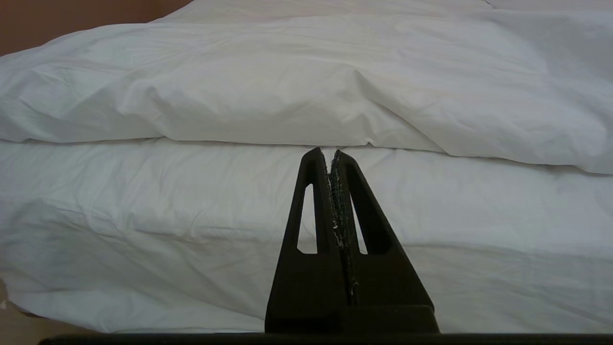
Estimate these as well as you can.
Point <377, 134> sits 43.1 cm from the camera.
Looking through the camera, point <171, 234> is about 41.7 cm away.
The distance from the camera to point <411, 167> is 42.4 cm.
In camera coordinates, point <386, 166> has a depth of 42.7 cm.
Relative to the camera, point <587, 137> sits at a depth of 37.6 cm.
